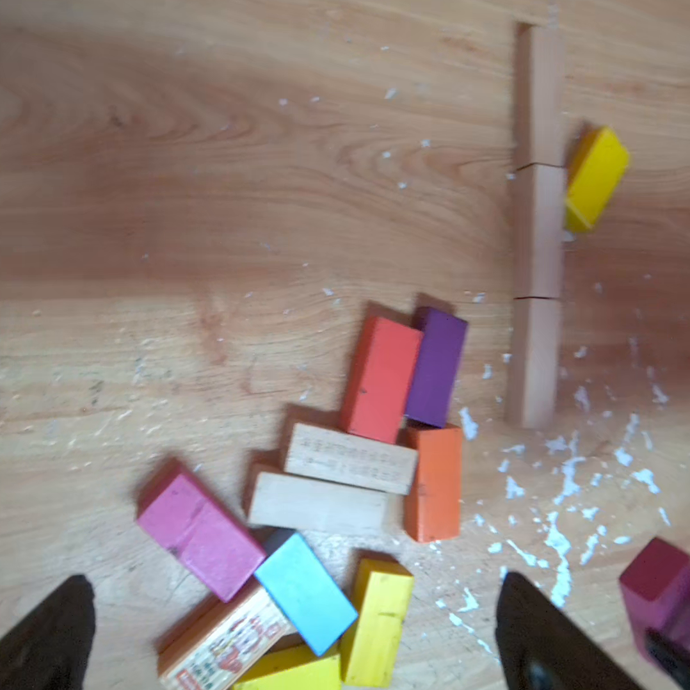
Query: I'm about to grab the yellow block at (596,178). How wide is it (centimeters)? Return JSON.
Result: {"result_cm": 3.5}
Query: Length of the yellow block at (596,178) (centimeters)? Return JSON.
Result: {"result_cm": 6.5}
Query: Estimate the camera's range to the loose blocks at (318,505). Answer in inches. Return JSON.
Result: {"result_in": 8.8}
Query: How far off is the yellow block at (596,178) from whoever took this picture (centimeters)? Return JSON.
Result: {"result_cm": 27.8}
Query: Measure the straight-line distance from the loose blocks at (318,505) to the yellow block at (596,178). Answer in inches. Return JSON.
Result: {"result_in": 10.3}
